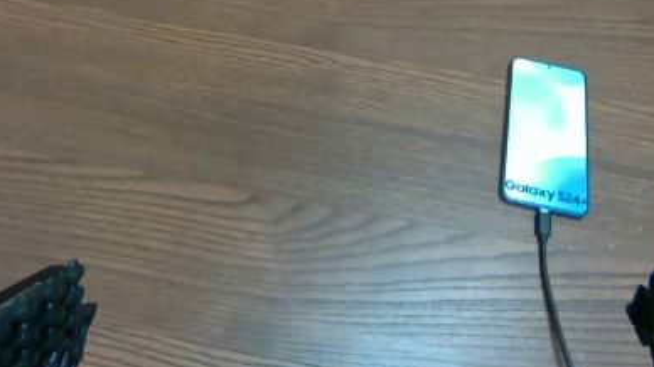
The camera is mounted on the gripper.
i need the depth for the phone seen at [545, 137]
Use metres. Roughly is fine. 0.50 m
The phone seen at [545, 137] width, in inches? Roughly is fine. 3 in
